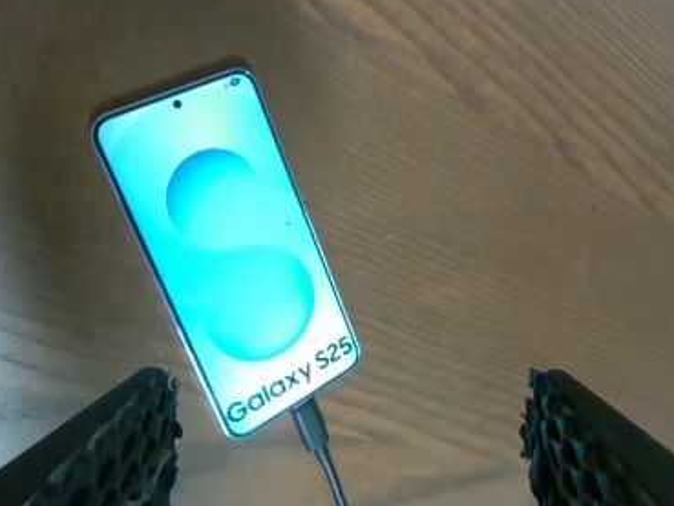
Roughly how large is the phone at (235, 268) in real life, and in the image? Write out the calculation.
Real span ≈ 14.3 cm
Opposite edges: (167, 90), (289, 405)
Apparent span = sqrt((289 - 167)^2 + (405 - 90)^2) = 338 px
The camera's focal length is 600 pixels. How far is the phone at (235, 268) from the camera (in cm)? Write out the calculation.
Depth = focal length * real span / apparent span = 600 * 14.3 / 338 = 25.4 cm
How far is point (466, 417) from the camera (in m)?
0.324
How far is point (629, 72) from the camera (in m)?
0.391
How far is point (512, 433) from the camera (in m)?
0.342
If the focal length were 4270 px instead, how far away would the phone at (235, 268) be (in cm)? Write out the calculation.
Depth = focal length * real span / apparent span = 4270 * 14.3 / 338 = 180.7 cm
